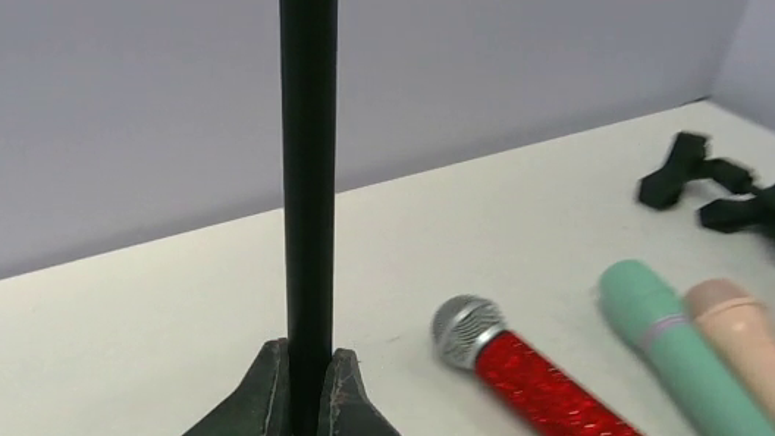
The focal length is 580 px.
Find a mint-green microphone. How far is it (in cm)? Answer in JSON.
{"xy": [643, 309], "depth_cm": 39.7}
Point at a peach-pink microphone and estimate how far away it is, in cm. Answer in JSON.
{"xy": [731, 319], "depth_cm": 37.7}
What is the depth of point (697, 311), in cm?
39.4
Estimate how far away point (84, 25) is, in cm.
42.2
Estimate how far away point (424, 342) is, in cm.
43.1
